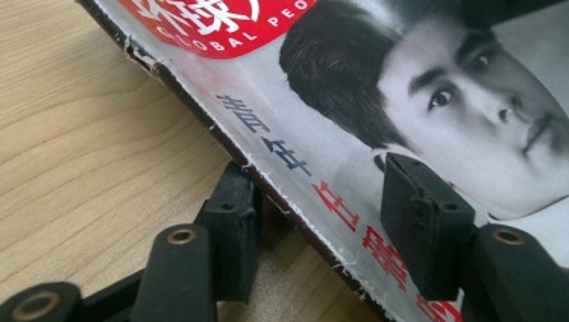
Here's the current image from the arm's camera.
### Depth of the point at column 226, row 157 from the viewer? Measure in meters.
0.118 meters

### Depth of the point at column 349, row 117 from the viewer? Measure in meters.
0.125 meters

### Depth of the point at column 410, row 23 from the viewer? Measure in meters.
0.165 meters

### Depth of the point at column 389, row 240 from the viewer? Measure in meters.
0.094 meters

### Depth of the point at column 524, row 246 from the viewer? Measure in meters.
0.062 meters

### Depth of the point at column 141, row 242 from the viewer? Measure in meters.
0.101 meters

